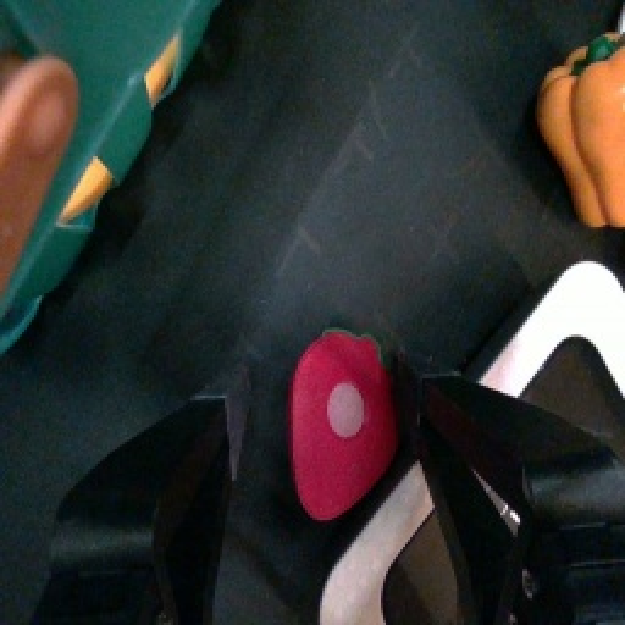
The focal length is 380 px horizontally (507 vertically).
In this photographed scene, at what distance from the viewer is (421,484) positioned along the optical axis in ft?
0.437

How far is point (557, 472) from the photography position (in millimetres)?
72

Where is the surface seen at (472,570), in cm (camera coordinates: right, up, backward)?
(4.1, -5.0, -9.9)

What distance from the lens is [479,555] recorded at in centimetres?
10.1

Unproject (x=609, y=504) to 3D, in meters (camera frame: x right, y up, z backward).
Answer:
(0.056, -0.027, -0.071)

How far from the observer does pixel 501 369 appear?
13.8 centimetres

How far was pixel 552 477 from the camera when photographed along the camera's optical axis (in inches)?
2.83

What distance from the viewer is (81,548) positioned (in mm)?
68

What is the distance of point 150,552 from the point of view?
0.068 meters

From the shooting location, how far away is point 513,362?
0.456 feet

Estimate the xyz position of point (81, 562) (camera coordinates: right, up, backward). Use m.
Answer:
(-0.042, -0.034, -0.068)

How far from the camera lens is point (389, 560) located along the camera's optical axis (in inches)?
5.25
